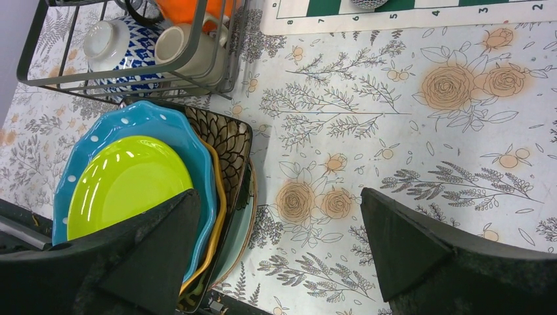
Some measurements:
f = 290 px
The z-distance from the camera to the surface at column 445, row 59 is 25.2 centimetres.
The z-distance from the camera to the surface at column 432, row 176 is 23.8 centimetres.
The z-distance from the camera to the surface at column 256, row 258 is 28.5 centimetres.
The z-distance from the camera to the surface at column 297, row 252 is 27.0 centimetres.
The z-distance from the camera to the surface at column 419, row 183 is 24.1 centimetres.
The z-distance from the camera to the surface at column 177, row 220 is 11.6 centimetres.
